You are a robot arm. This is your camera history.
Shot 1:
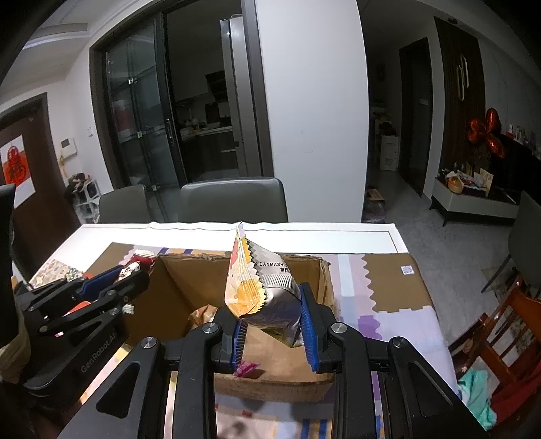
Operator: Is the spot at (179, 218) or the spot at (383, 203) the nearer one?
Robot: spot at (179, 218)
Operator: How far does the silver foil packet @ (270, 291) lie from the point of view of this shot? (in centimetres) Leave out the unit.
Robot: 8.0
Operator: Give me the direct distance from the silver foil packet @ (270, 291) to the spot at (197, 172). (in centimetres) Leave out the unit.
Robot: 356.2
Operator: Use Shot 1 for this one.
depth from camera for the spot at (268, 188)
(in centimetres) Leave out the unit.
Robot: 60.3
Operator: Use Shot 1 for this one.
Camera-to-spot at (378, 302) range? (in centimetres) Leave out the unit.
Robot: 33.6
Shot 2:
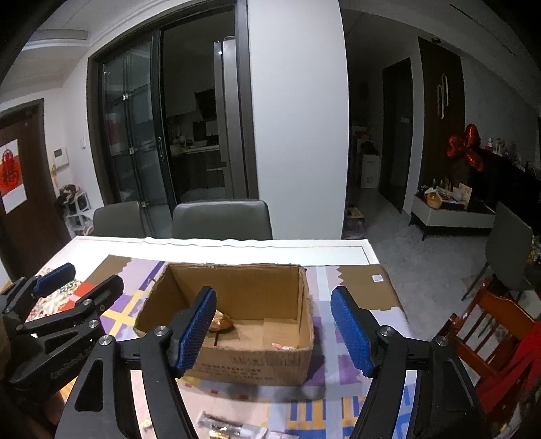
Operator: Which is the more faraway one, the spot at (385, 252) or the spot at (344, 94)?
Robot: spot at (385, 252)
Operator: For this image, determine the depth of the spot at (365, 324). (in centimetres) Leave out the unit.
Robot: 8.1
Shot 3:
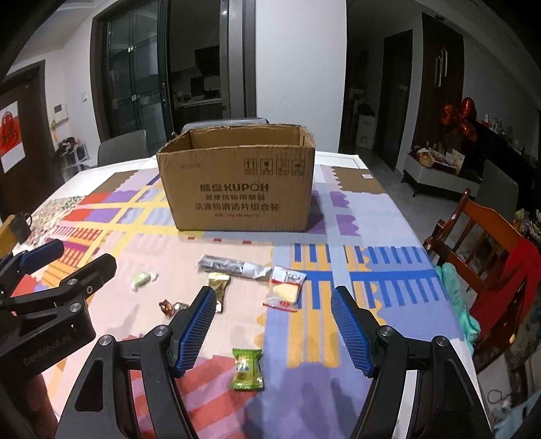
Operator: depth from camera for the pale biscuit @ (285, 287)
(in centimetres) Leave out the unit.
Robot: 25.6
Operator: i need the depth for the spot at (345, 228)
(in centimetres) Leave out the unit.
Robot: 35.8
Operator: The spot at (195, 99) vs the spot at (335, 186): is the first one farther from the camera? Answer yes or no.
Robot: yes
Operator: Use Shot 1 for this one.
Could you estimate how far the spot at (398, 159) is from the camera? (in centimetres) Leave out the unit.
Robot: 276.5
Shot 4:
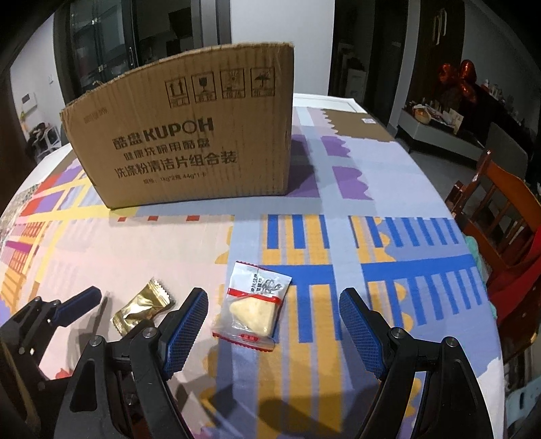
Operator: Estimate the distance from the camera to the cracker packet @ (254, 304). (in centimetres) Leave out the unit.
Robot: 13.7
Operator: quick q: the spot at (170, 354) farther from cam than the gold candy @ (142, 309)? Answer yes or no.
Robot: no
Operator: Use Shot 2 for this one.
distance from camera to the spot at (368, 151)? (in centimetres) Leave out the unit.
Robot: 306.2
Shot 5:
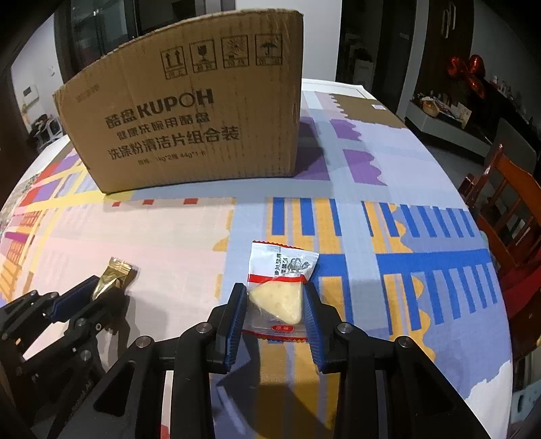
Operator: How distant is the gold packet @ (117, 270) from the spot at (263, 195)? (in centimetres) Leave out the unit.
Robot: 14.1
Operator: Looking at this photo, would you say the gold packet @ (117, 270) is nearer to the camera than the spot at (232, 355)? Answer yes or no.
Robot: no
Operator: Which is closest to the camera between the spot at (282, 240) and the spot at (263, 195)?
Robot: spot at (282, 240)
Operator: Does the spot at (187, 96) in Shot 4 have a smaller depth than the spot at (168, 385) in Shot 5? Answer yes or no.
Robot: no
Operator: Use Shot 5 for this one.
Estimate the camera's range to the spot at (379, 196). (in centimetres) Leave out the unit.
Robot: 18.2
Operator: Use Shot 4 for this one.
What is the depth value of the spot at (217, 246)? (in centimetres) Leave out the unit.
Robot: 17.9
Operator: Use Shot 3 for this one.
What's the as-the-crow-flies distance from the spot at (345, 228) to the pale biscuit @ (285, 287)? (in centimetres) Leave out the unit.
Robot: 17.0
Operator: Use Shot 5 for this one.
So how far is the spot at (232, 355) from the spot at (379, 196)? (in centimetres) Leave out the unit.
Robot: 18.3
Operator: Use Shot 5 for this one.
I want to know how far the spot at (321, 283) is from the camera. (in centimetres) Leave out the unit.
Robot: 13.4
